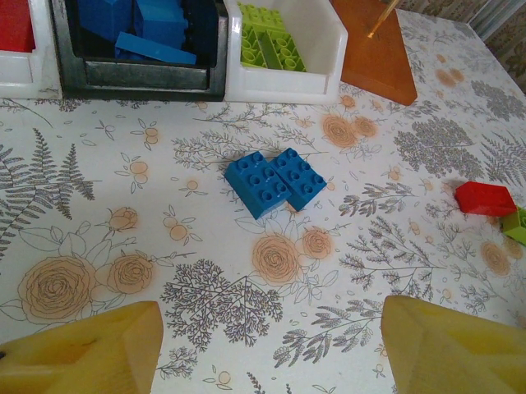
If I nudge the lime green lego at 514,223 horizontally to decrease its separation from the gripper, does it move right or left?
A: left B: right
A

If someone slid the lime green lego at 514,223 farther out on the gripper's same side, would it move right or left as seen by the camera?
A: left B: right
B

